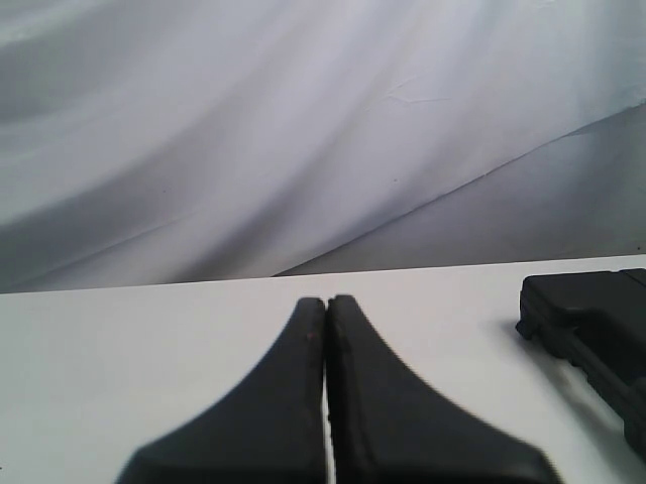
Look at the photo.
How far must the fingertips go to be at the black case near (586, 317), in centimeters? Tell me briefly.
From the fingertips, the distance to the black case near (586, 317) comes to 44.6 cm.
